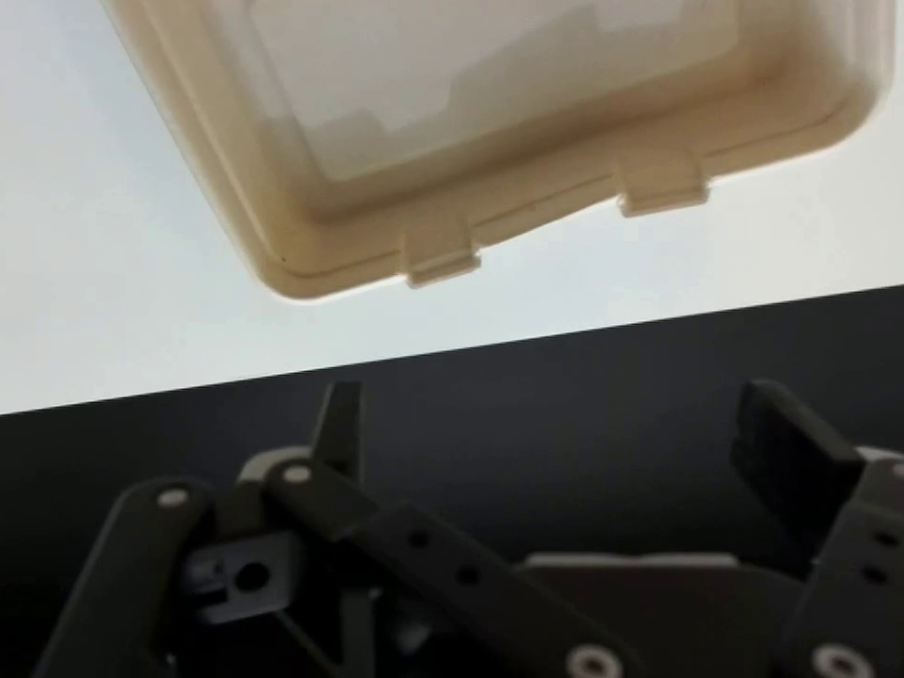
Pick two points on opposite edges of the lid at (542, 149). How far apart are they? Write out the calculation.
Real size ≈ 21.9 cm
Opposite edges: (180, 149), (822, 149)
Size in pixels = 822 - 180 = 642 px
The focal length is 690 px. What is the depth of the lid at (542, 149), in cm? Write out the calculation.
Distance = focal length · real size / size in pixels = 690 · 21.9 / 642 = 23.5 cm
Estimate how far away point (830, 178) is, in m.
0.278
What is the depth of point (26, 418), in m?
0.401
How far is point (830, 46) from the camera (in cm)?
23.4
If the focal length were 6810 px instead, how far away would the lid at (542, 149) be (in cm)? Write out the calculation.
Distance = focal length · real size / size in pixels = 6810 · 21.9 / 642 = 232.3 cm
